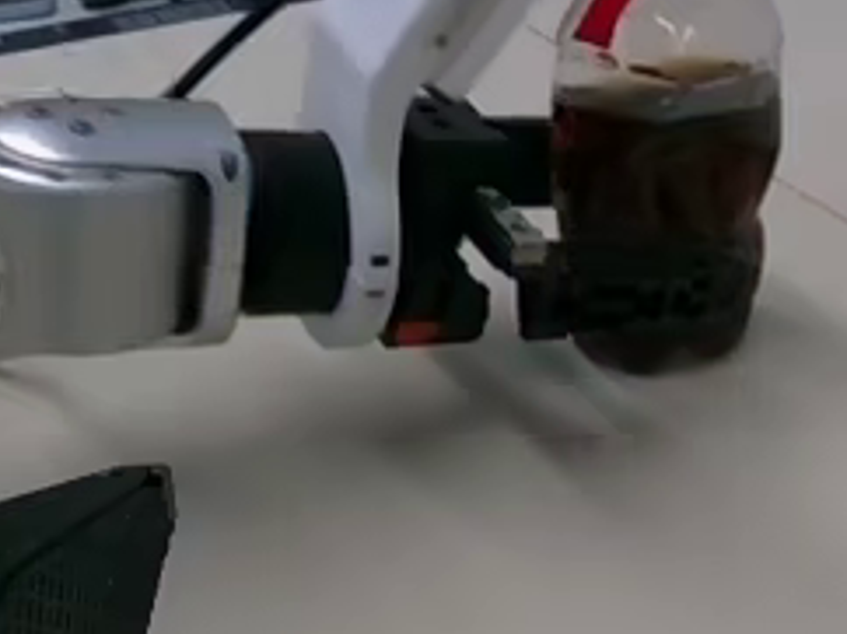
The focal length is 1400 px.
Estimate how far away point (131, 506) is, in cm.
9.4
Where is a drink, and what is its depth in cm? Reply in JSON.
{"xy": [663, 148], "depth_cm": 36.3}
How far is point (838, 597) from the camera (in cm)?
33.5
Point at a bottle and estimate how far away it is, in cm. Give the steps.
Pixel: (670, 43)
Edges: (554, 97), (777, 104)
Apparent span = √((777 − 554)² + (104 − 97)²) = 223 px
Actual span ≈ 6.0 cm
Depth = focal length × actual span ÷ apparent span = 1400 × 6.0 ÷ 223 = 37.7 cm
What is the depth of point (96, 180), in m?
0.304
